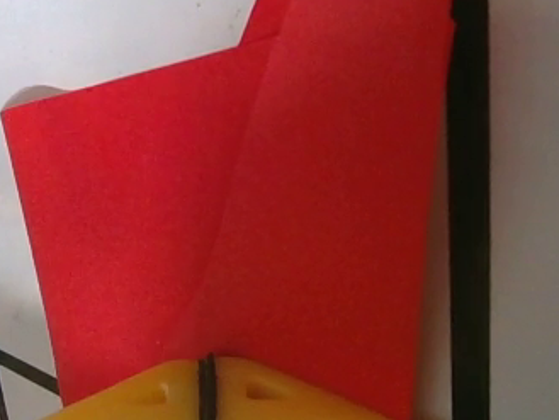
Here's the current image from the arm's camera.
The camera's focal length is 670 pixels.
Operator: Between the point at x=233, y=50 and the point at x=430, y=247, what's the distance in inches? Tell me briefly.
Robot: Roughly 1.2 inches in a straight line.
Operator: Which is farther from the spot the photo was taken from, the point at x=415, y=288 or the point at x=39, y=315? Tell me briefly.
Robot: It would be the point at x=39, y=315.
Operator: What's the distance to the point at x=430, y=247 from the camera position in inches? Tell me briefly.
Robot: Approximately 2.8 inches.
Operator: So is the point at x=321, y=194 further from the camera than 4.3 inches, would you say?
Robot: No
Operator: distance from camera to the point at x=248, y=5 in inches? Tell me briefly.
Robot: Roughly 2.8 inches from the viewpoint.
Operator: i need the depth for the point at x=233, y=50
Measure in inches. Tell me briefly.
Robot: Maybe 2.9 inches.
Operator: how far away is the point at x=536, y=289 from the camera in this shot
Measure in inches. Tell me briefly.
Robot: About 2.6 inches.
